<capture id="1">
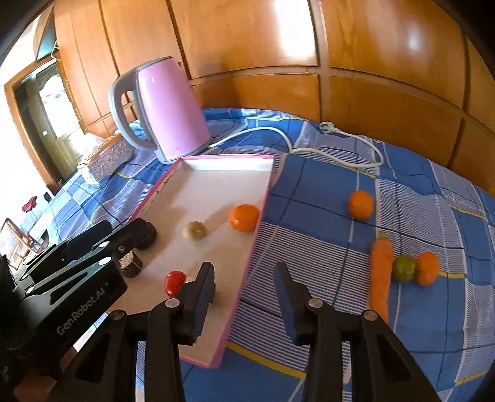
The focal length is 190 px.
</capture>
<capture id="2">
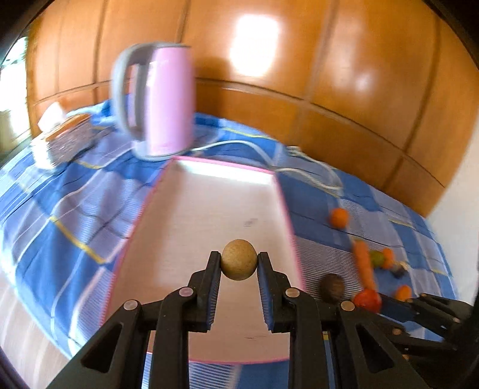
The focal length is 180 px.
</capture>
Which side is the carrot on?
right
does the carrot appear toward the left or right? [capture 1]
right
